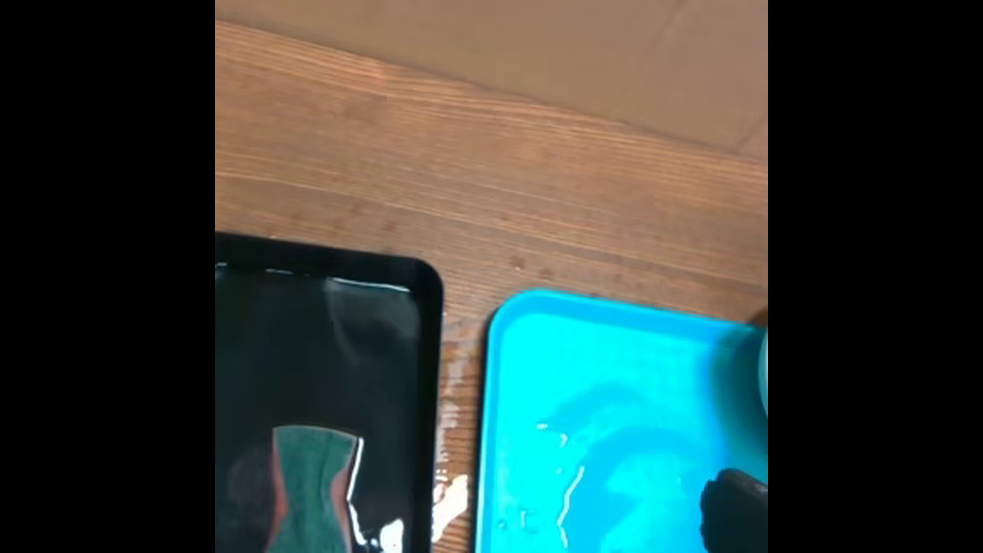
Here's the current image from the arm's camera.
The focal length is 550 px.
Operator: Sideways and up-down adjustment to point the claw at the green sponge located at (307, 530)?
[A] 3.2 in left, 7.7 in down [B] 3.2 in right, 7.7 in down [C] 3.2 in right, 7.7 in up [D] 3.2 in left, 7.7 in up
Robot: A
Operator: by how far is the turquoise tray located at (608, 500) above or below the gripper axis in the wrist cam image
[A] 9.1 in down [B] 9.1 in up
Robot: A
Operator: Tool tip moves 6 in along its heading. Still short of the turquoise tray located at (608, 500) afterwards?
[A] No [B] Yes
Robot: B
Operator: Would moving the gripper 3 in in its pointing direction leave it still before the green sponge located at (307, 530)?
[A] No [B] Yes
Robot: B
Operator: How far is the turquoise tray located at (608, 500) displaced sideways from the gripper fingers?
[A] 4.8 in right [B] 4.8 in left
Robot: A
